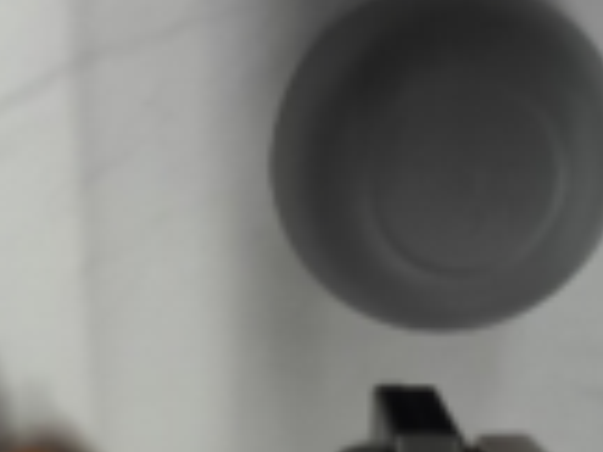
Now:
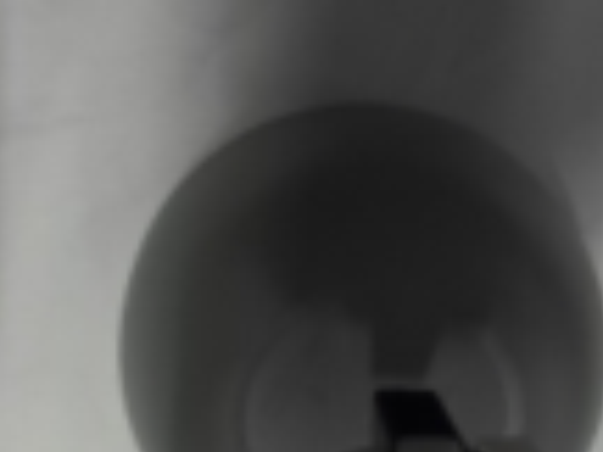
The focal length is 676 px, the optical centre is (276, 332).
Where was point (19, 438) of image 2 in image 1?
[195, 254]
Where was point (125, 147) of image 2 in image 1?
[267, 29]
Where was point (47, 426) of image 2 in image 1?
[215, 244]
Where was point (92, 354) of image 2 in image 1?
[246, 186]
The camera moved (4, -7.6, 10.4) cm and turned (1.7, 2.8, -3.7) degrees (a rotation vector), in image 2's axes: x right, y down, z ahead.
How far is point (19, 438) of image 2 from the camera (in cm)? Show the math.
Same point in image 1: (195, 254)
Lens distortion: small
Without the rotation = (195, 254) rotated by (-1.7, -2.8, 3.7) degrees = (166, 268)
Parallax in y = 268 − 438 = -170 px
Pixels from centre = 268 − 332 = -64 px
Depth = (focal length × move down − pixels from centre × move ahead) / parallax = (676 × (-7.6) − (-64) × 10.4) / (-170) = (-5137.6 − (-665.6)) / (-170) = -4472 / (-170) = 26.3 cm
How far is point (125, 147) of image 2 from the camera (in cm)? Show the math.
Same point in image 1: (267, 29)
Lens distortion: small
Without the rotation = (267, 29) rotated by (-1.7, -2.8, 3.7) degrees = (253, 51)
Parallax in x = 253 − 125 = 128 px
Pixels from centre = 253 − 276 = -23 px
Depth = (focal length × move right − pixels from centre × move ahead) / parallax = (676 × 4 − (-23) × 10.4) / 128 = (2704 − (-239.2)) / 128 = 2943.2 / 128 = 23.0 cm
